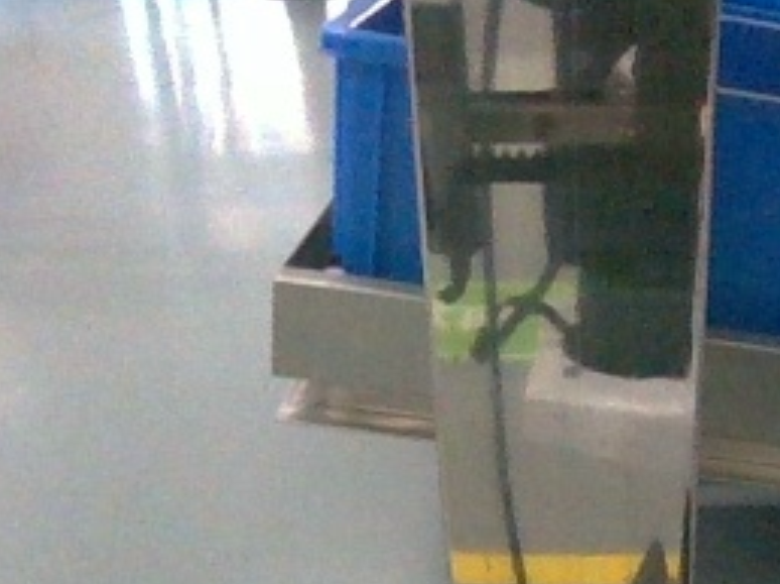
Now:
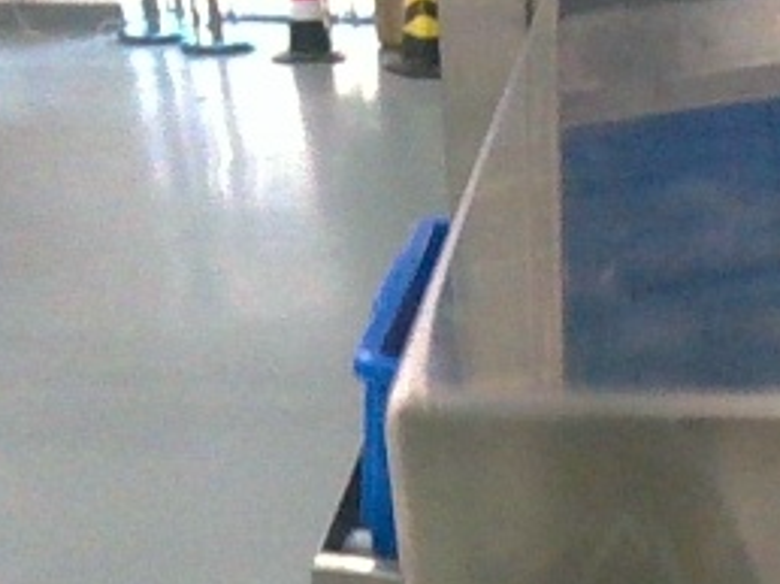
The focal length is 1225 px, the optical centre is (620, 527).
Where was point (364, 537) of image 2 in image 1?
[336, 270]
